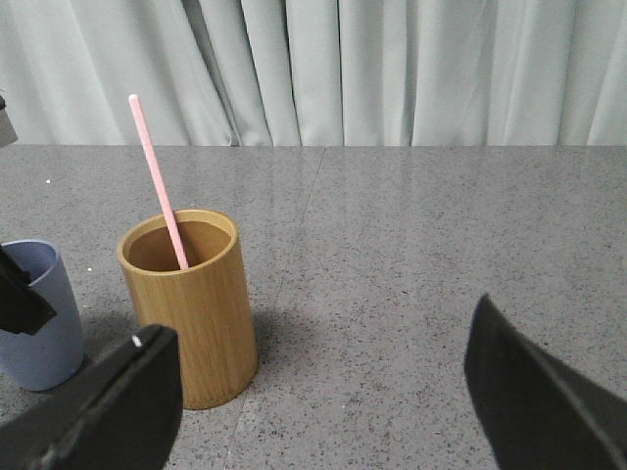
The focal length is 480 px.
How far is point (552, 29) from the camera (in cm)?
65.2
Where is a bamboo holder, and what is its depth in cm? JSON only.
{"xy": [199, 301], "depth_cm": 31.6}
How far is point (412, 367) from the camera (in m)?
0.391
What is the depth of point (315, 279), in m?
0.495
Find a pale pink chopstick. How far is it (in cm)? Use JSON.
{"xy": [133, 100], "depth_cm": 34.6}
